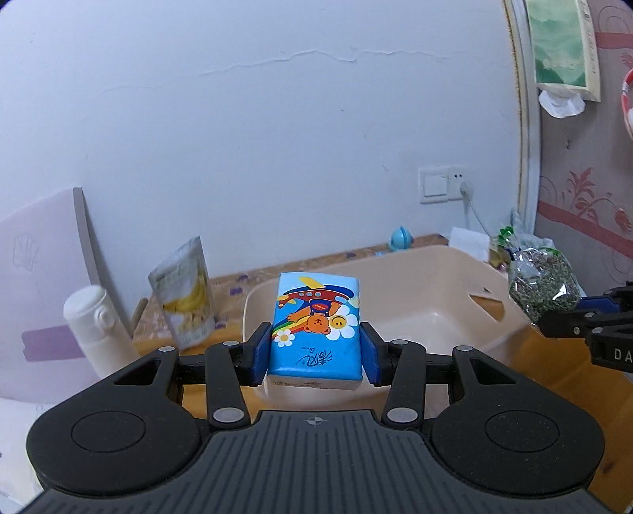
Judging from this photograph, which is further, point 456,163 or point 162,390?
point 456,163

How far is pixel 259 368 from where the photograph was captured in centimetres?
10.4

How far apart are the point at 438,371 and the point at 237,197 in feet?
1.87

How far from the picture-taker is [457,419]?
0.179 ft

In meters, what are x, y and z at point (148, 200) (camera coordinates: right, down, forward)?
(-0.358, -0.124, 0.549)

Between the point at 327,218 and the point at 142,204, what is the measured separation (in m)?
0.42

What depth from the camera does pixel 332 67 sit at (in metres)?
0.53

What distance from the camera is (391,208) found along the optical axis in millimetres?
687

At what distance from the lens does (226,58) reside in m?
0.47

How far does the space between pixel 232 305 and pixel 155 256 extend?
233mm

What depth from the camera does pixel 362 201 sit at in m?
0.66

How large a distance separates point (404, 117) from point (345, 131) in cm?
14.9

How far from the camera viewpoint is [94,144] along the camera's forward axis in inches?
18.31

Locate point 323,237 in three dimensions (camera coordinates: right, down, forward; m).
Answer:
(0.018, -0.048, 0.677)

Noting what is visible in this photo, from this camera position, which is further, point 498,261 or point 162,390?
point 498,261

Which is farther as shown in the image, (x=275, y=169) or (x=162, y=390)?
(x=275, y=169)

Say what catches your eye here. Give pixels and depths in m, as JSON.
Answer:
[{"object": "herb bag", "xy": [544, 287], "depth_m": 0.158}, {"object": "white bottle", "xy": [95, 328], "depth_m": 0.243}, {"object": "blue tissue pack", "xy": [317, 328], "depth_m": 0.133}, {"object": "banana snack pouch", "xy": [184, 293], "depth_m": 0.417}, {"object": "beige plastic bin", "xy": [427, 285], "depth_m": 0.421}]

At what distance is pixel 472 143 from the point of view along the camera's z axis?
664mm
